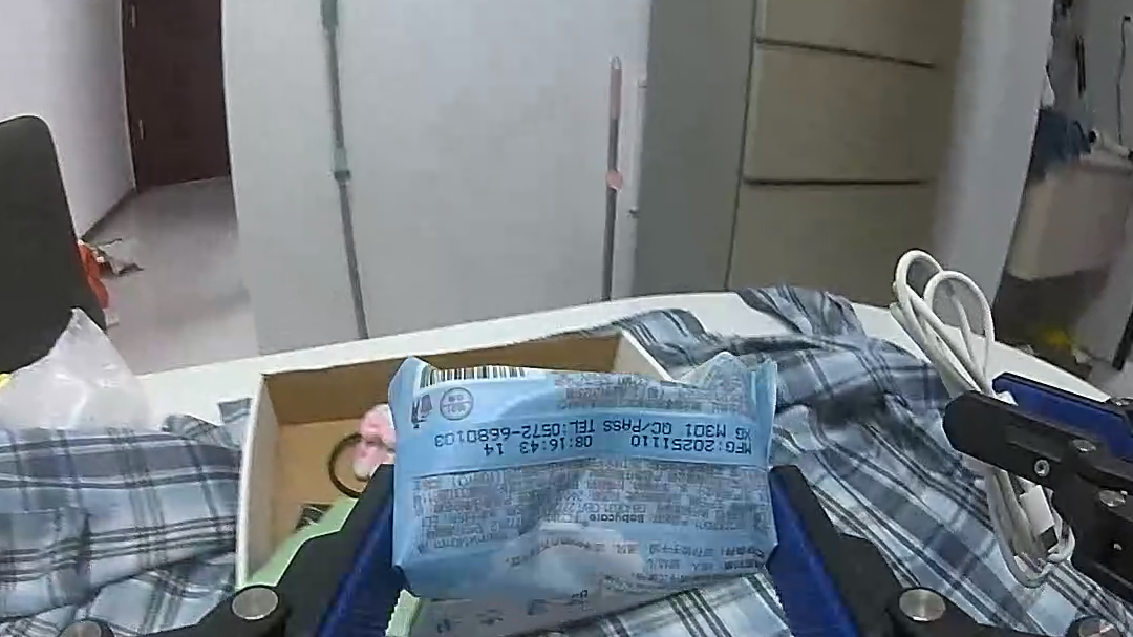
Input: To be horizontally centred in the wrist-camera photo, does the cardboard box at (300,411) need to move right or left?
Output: Right
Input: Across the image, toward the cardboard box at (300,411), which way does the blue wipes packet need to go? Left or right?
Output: Left
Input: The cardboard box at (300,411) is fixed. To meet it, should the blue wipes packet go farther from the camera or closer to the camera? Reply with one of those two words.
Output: Farther
